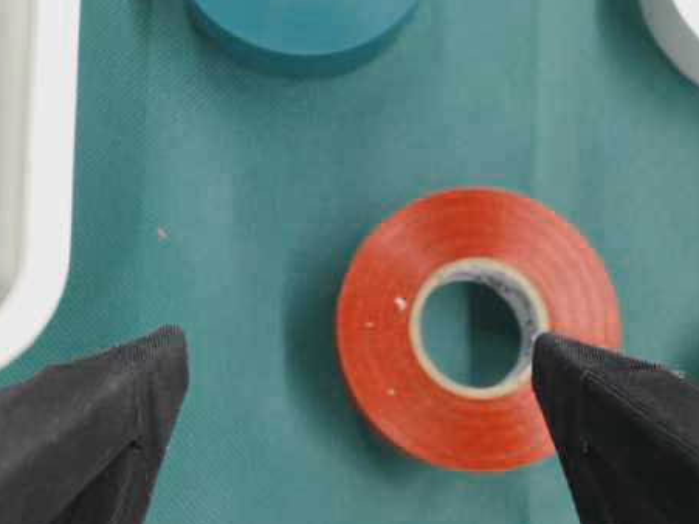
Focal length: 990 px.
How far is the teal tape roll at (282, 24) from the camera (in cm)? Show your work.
Physical size: about 5.8 cm
Edges: (194, 12), (409, 12)
Size in the image = 409 - 194 = 215 px
Distance = focal length * physical size / size in the image = 990 * 5.8 / 215 = 26.7 cm
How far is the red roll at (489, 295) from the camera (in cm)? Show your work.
Physical size: about 7.5 cm
Edges: (398, 447), (543, 207)
Size in the image = sqrt((543 - 398)^2 + (447 - 207)^2) = 280 px
Distance = focal length * physical size / size in the image = 990 * 7.5 / 280 = 26.5 cm
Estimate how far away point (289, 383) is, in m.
0.268
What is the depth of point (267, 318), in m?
0.270
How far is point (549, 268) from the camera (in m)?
0.261
